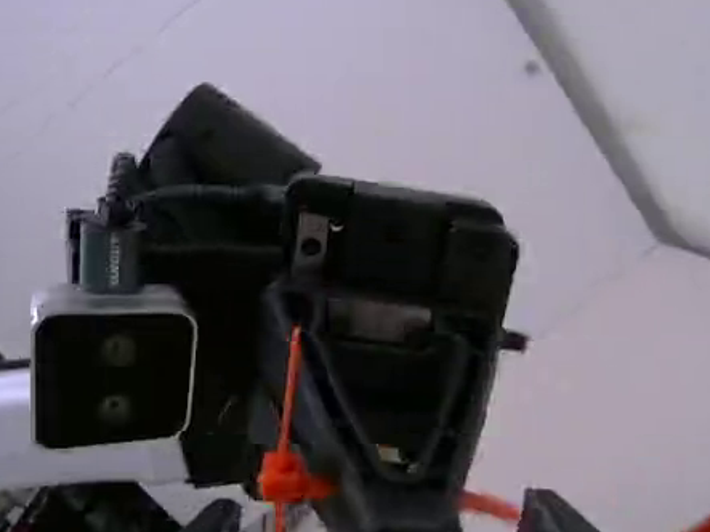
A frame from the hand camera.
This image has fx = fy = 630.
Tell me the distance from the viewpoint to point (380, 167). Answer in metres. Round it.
0.80 m
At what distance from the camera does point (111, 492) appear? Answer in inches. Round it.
80 in
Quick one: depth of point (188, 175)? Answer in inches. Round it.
9 in
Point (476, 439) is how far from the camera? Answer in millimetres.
143 mm
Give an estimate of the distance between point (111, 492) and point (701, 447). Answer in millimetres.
1951 mm
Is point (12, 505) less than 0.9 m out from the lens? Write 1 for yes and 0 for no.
0
